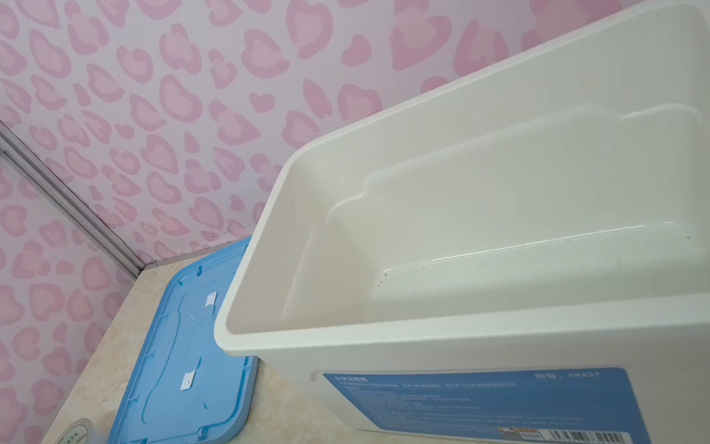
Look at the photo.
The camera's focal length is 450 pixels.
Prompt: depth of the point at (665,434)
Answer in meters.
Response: 0.299 metres.

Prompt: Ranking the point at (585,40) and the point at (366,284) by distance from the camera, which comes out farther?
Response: The point at (366,284).

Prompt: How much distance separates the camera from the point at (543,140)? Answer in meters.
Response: 0.416 metres.

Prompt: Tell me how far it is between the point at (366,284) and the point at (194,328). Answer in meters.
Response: 0.299 metres.

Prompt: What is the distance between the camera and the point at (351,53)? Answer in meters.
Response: 0.554 metres.

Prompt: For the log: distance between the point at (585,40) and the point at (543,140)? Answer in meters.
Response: 0.075 metres.

